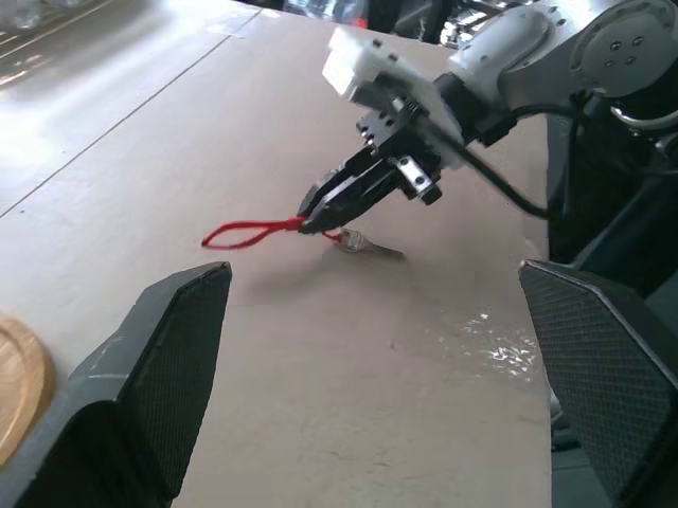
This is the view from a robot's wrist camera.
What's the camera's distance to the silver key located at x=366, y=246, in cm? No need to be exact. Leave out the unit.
29
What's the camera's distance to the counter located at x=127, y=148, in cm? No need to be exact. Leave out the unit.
36
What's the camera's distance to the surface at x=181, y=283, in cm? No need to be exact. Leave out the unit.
8
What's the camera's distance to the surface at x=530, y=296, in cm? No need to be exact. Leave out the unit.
10
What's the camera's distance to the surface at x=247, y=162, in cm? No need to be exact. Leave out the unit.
35
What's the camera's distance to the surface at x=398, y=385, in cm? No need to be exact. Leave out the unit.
23
